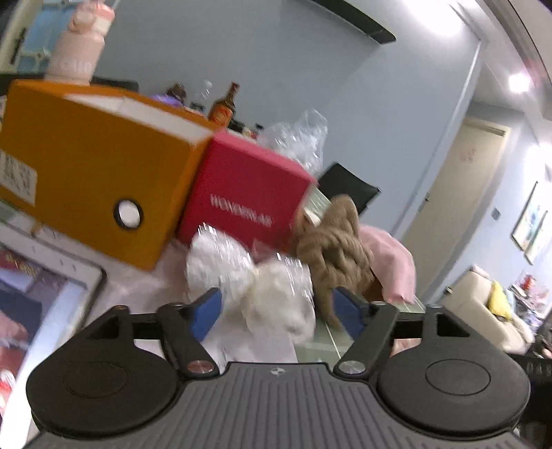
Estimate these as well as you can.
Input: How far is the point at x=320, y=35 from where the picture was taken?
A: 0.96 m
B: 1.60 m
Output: A: 0.96 m
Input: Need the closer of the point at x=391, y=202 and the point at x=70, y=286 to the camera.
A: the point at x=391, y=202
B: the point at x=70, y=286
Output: B: the point at x=70, y=286
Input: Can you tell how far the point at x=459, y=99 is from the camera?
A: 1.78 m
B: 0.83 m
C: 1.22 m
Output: C: 1.22 m
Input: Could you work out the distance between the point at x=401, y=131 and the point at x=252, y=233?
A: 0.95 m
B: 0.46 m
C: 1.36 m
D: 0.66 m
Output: C: 1.36 m
